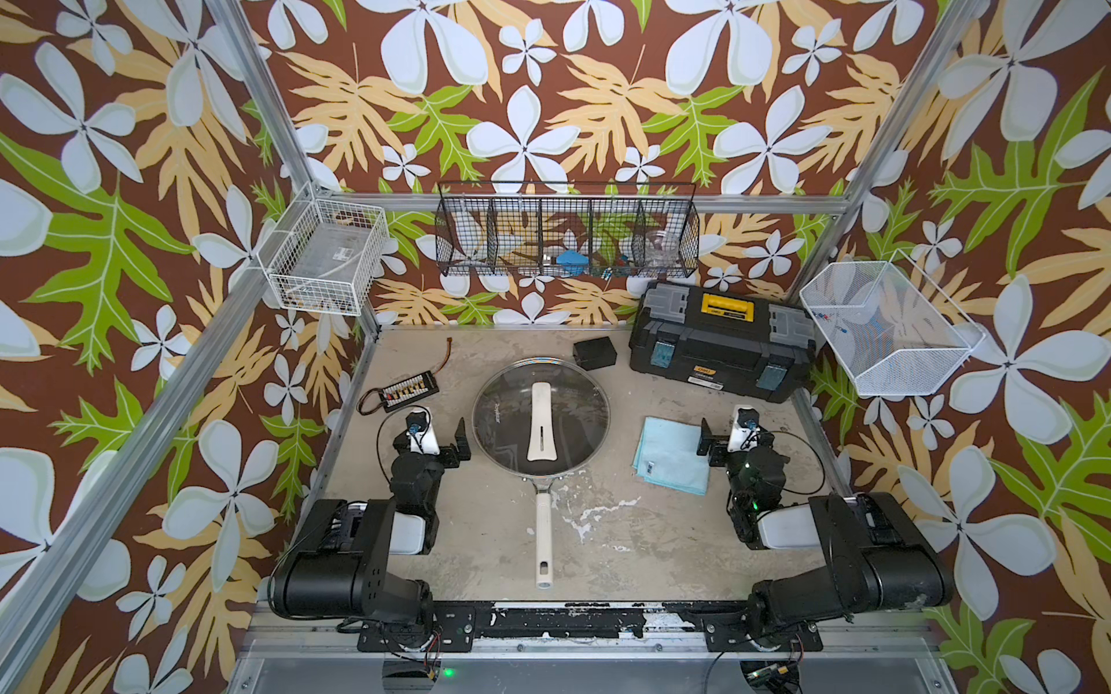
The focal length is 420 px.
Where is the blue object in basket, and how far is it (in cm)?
(573, 262), 96.4 cm
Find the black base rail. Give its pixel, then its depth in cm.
(723, 625), 75.6 cm
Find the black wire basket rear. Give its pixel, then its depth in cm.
(542, 228), 98.6 cm
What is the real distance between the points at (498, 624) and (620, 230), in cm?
85.7
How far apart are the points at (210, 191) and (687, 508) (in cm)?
103.6
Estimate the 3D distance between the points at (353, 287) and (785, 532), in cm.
82.1
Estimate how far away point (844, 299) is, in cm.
99.7
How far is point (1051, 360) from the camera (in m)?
0.563
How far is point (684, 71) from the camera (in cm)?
76.5
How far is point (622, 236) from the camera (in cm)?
100.3
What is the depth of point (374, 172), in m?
0.916
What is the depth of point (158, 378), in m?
0.578
